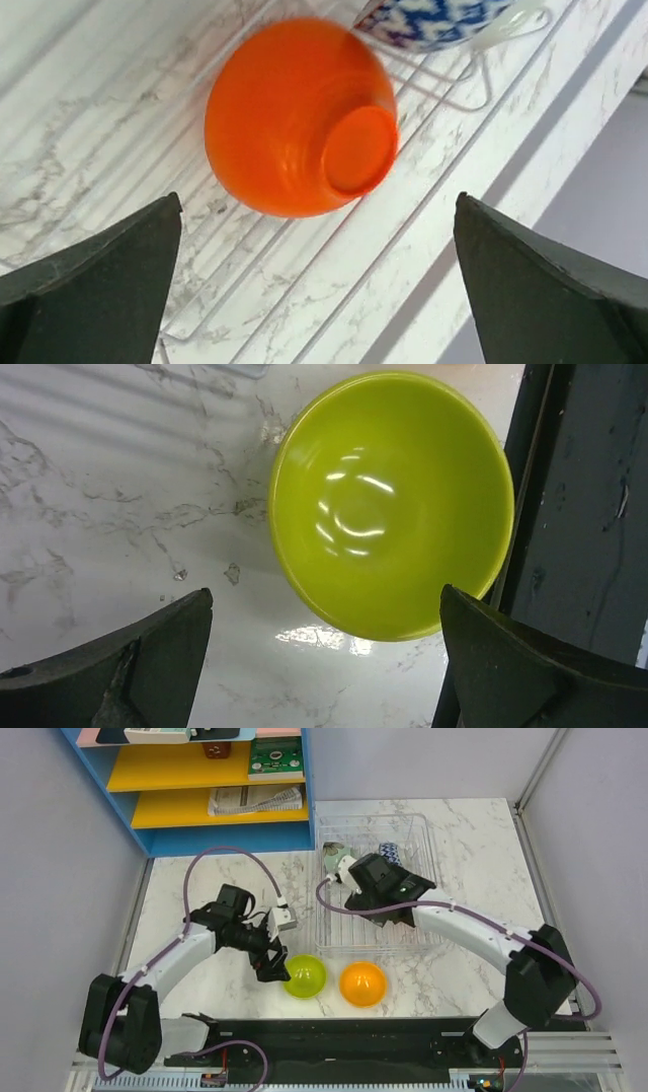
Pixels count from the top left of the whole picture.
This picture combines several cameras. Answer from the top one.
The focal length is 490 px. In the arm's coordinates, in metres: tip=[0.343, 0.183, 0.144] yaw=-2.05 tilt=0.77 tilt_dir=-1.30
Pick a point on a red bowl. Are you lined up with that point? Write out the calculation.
Red bowl: pixel (298, 134)
Where the gripper would land, going straight down: (163, 105)
Offset right in the picture ≈ 0.037 m
Offset up in the picture ≈ -0.003 m
Picture right, in the arm's axes = (cos(yaw), sin(yaw)) = (cos(-2.05), sin(-2.05)) = (-0.461, -0.887)
Picture up, in the arm's axes = (-sin(yaw), cos(yaw)) = (0.887, -0.461)
Move = offset right · picture right + offset up · picture up = 0.037 · (-0.461, -0.887) + (-0.003) · (0.887, -0.461) = (-0.020, -0.031) m
Goal = tip + move = (0.343, 0.183) + (-0.020, -0.031) = (0.323, 0.152) m
Distance to move = √((-0.020)² + (-0.031)²) = 0.037 m
Lined up (within 0.02 m)? 0.037 ≥ 0.02, so no
